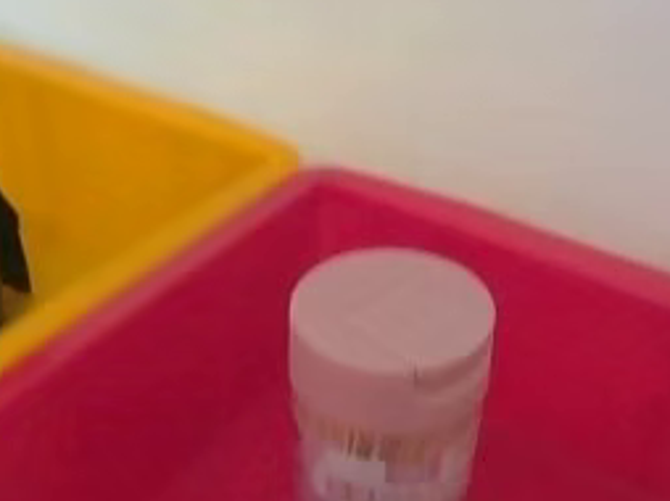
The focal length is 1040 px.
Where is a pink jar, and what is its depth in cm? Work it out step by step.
Position in the image: (394, 325)
Edge pixels: (295, 396), (478, 415)
Span in the image = √((478 - 295)² + (415 - 396)²) = 184 px
True span ≈ 4.4 cm
Distance = focal length · true span / span in the image = 1040 · 4.4 / 184 = 24.9 cm
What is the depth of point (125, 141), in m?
0.372
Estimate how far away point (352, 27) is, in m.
0.391
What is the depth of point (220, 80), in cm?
44.8
